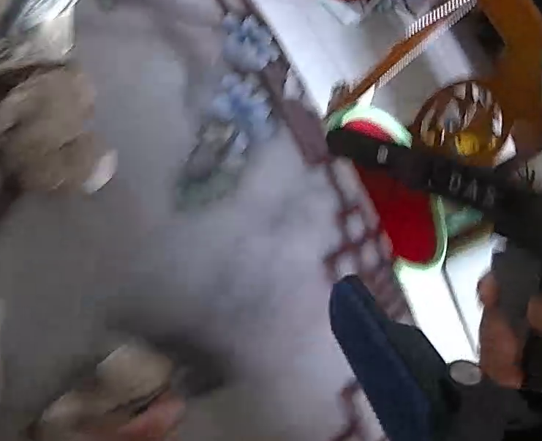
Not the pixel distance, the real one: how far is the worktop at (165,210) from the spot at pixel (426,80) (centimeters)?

243.6 cm

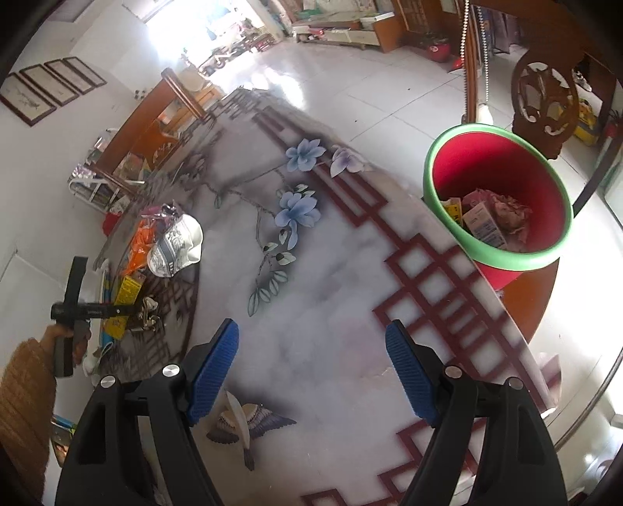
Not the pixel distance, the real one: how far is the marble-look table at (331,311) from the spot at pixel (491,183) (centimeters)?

41.8 cm

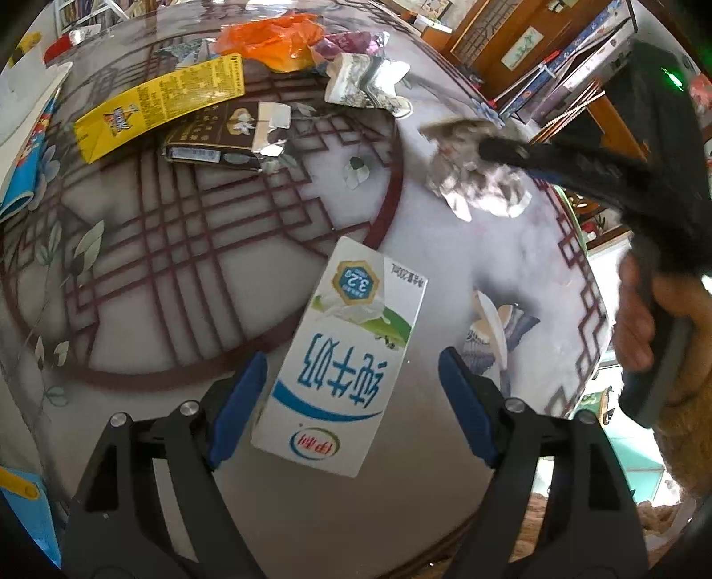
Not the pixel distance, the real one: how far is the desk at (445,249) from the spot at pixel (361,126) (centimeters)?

13.4 cm

